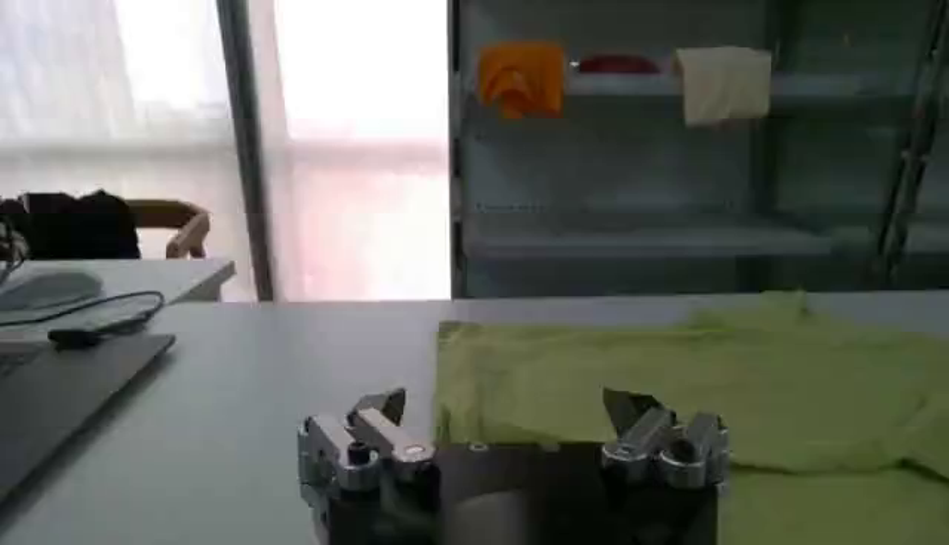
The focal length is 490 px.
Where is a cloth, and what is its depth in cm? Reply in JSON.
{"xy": [522, 65], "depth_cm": 101.5}
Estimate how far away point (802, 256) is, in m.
1.325
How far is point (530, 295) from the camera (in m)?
1.535
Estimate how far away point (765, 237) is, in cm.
120.4
